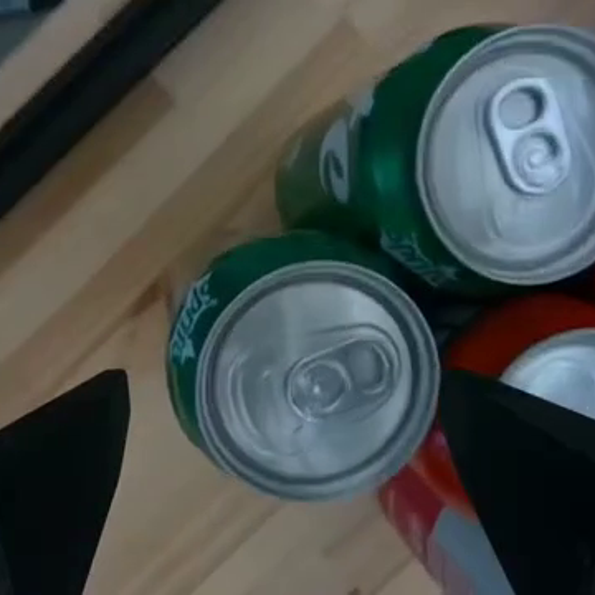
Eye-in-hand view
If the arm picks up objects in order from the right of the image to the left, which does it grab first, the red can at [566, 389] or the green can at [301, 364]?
the red can
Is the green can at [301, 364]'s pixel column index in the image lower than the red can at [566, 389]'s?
yes
